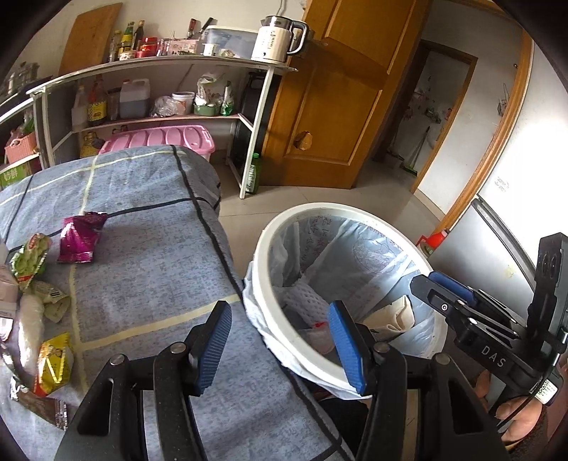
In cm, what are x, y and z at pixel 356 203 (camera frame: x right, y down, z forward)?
(55.5, -33.1, 151.9)

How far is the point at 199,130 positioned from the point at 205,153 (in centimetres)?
27.4

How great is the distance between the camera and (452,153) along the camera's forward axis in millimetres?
1614

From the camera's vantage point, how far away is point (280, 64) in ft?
2.127

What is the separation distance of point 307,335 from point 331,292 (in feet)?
0.402

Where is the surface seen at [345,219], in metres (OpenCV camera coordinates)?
(0.093, -0.042, 0.308)

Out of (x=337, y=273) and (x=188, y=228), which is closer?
(x=188, y=228)

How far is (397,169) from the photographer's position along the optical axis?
2711 millimetres

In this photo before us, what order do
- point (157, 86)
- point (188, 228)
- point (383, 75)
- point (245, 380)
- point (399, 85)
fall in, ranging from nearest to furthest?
point (245, 380) → point (188, 228) → point (157, 86) → point (383, 75) → point (399, 85)

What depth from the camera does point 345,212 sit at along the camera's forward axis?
11.86 inches

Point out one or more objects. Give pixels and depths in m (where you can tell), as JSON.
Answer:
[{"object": "cloth-covered table", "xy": [153, 270], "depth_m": 0.178}, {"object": "green wrapper", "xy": [31, 257]}, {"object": "yellow packet", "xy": [55, 365]}, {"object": "purple wrapper", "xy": [81, 238]}]

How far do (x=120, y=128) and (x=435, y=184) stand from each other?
2.794 metres

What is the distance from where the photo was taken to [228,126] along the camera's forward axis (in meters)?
1.168

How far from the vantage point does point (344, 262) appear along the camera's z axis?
0.342 meters

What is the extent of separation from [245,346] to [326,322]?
16.0cm

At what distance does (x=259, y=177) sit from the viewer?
126.2 centimetres

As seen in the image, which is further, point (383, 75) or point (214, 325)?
point (383, 75)

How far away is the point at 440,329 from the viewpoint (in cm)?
19.2
